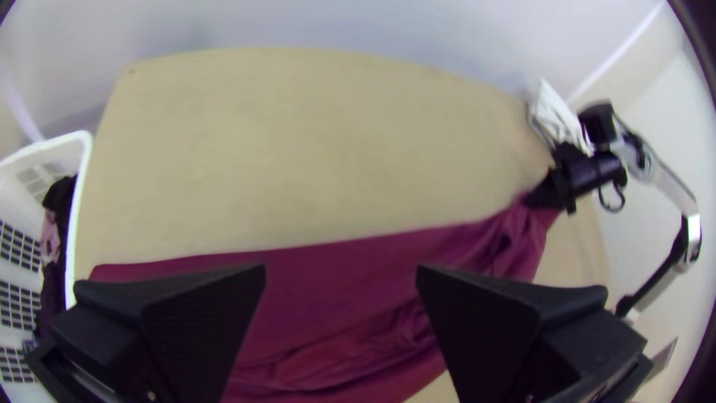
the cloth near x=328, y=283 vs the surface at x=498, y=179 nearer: cloth near x=328, y=283
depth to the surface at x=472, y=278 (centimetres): 7.3
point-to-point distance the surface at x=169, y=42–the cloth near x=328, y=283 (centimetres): 50.4
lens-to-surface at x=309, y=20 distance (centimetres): 39.5
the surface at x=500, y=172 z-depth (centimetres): 40.1
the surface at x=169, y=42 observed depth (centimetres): 33.3
